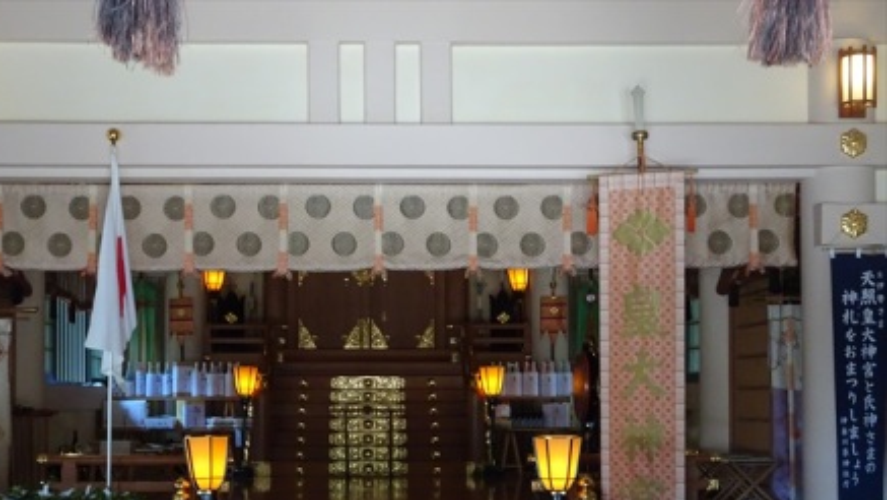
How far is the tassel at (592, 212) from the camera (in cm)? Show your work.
Edges: (593, 195), (592, 237)
Physical size: about 26.4 cm
Apparent size = sqrt((593 - 592)^2 + (237 - 195)^2) = 42 px
Focal length: about 1290 px
Depth = focal length * physical size / apparent size = 1290 * 26.4 / 42 = 810.9 cm
